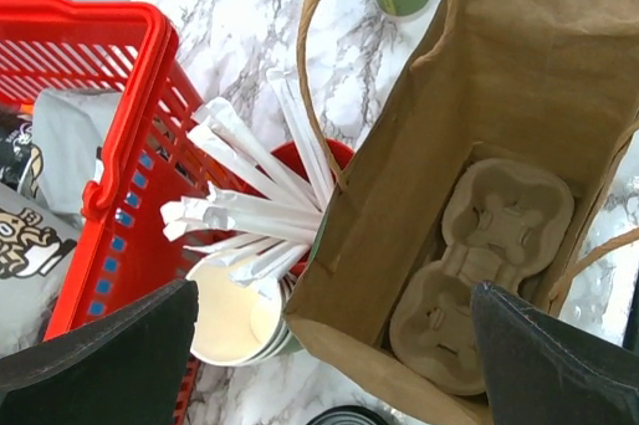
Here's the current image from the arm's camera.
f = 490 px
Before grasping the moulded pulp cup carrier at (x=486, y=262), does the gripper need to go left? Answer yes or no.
No.
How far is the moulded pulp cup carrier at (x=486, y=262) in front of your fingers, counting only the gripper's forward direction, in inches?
6.9in.
